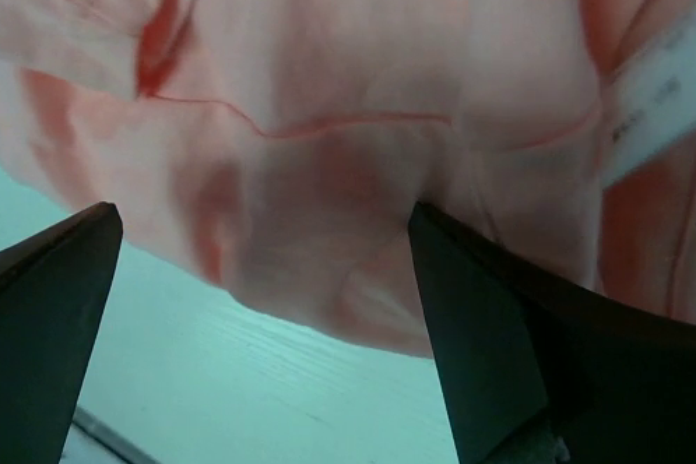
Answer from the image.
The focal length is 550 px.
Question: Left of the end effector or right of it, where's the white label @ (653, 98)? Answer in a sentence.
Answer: Compared with the jaws, the white label @ (653, 98) is off to the right.

